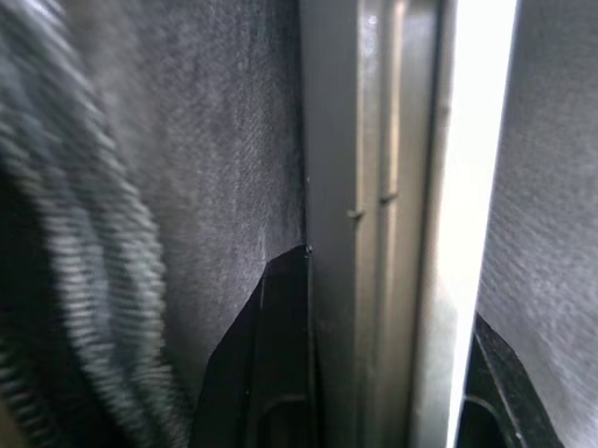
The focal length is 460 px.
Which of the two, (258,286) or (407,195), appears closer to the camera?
(407,195)

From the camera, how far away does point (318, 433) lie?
0.066 meters

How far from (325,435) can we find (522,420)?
0.027m

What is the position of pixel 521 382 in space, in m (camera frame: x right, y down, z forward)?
(0.032, 0.023, 0.065)

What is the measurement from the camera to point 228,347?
0.069 meters

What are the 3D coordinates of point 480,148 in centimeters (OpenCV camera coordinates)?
(2.1, -0.9, 5.3)

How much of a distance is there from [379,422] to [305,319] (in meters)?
0.018

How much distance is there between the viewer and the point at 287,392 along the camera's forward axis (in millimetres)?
62

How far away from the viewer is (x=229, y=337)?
7.0cm

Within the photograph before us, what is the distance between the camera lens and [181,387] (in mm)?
84

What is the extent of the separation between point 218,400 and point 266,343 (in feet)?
0.033

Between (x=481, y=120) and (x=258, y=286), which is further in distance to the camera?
(x=258, y=286)

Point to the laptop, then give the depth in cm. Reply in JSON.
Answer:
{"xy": [374, 232], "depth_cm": 5.4}

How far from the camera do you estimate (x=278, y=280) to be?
0.244 feet

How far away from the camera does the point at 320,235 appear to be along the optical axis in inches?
2.53

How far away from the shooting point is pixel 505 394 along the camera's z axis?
0.063 meters
